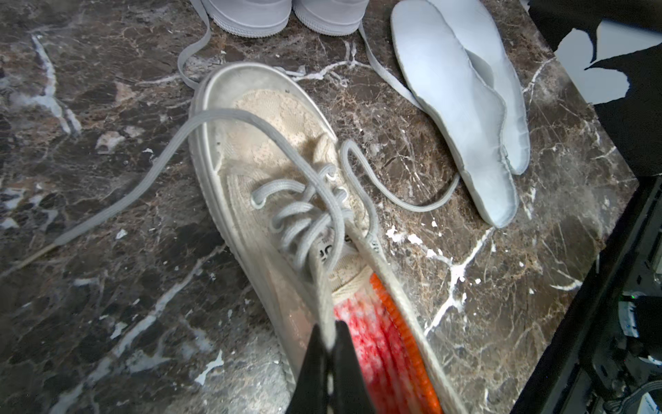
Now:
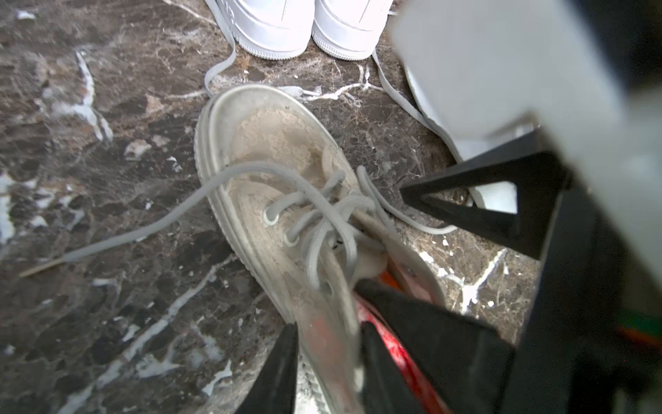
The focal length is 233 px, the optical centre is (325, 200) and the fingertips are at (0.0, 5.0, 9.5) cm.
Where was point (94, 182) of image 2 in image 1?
[65, 179]
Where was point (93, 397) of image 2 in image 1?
[84, 394]
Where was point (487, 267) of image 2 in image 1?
[475, 246]
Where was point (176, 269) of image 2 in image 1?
[161, 265]
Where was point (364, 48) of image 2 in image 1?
[350, 22]
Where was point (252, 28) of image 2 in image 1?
[227, 2]
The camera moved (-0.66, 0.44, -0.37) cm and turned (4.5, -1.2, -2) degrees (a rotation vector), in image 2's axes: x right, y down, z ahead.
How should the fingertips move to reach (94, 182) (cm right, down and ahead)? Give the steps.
Same point in image 1: (65, 179)
Lens distortion: small
With the camera's turn undone = (65, 179) rotated by (-4.5, 1.2, 2) degrees = (78, 189)
Disparity in x = 78 - 94 = -16 px
Pixels from centre = 78 - 325 = -247 px
Depth = (focal length × move right - pixels from centre × move ahead) / disparity = (233 × (-0.66) - (-247) × (-0.37)) / (-16) = (-153.78 - 91.39) / (-16) = -245.17 / (-16) = 15.3 cm
Right of the camera = (x - centre x) × depth / focal length = (94 - 325) × 15.3 / 233 = -15.2 cm
Down from the camera = (y - centre y) × depth / focal length = (182 - 200) × 15.3 / 233 = -1.2 cm
From the fingertips = (right, down, depth) - fingertips = (-15.2, -1.2, 15.3) - (0.0, 5.0, 9.5) = (-15.2, -6.2, 5.8) cm
Would the fingertips close on that exact spot? no
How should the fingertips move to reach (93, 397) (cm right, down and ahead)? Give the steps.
Same point in image 1: (84, 394)
Lens distortion: small, but non-square pixels can throw off triangulation
Depth ≈ 12.1 cm
Right of the camera ≈ -12.1 cm
Down from the camera ≈ 9.6 cm
From the fingertips = (right, down, depth) - fingertips = (-12.1, 9.6, 12.1) - (0.0, 5.0, 9.5) = (-12.1, 4.6, 2.6) cm
Would the fingertips close on that exact spot? no
